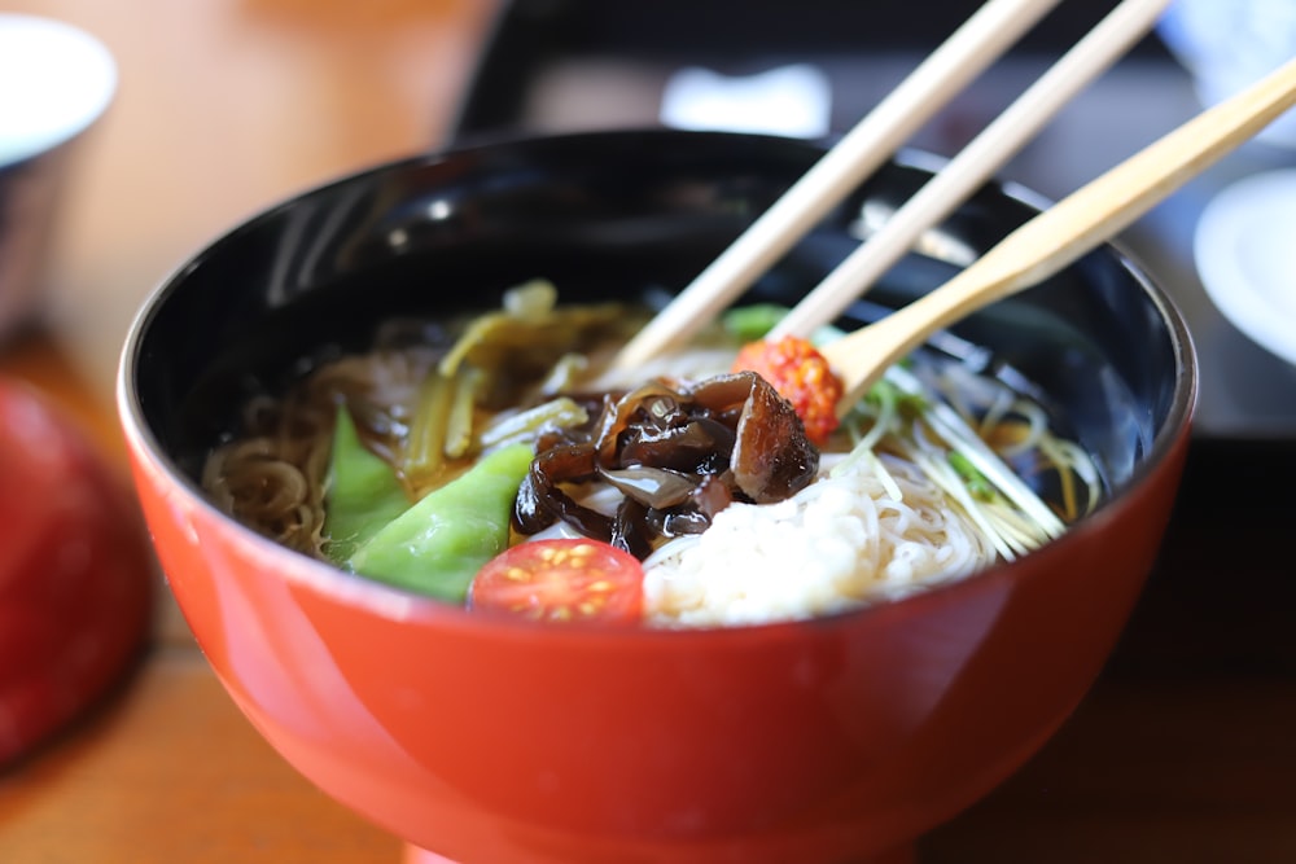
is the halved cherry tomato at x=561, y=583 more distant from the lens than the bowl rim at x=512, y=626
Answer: Yes.
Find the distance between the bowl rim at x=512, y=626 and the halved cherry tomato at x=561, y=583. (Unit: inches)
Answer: 1.7 inches.
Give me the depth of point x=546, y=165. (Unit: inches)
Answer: 13.3 inches.
